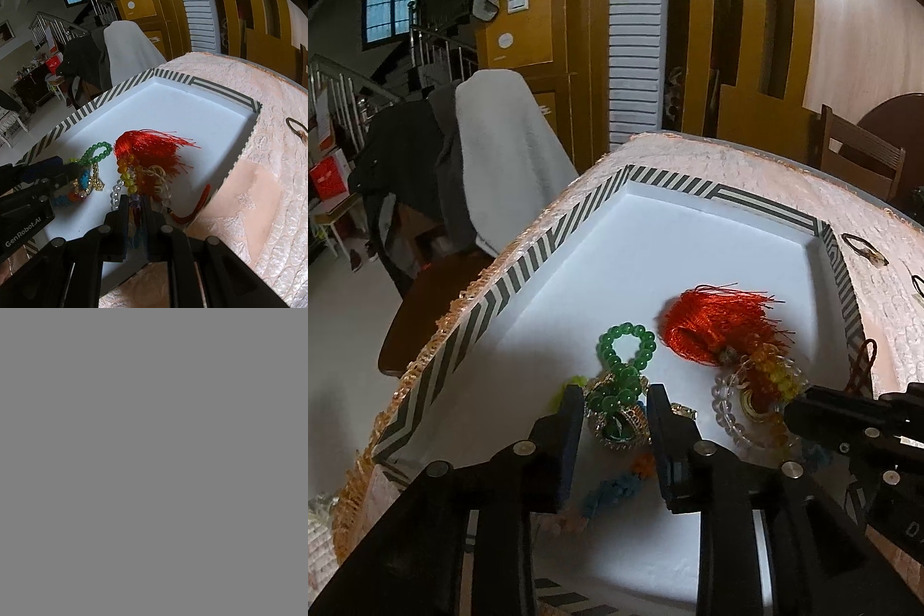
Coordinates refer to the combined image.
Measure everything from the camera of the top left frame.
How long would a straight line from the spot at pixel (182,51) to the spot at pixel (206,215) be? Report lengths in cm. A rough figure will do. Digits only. 111
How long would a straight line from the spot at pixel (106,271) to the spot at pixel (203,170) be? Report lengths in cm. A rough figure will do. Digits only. 14
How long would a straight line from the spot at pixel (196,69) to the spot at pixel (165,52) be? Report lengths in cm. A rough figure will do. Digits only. 77
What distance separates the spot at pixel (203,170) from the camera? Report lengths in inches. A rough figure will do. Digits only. 6
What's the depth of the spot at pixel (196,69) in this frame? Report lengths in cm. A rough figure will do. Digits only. 34
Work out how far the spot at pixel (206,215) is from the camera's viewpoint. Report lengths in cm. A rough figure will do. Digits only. 13
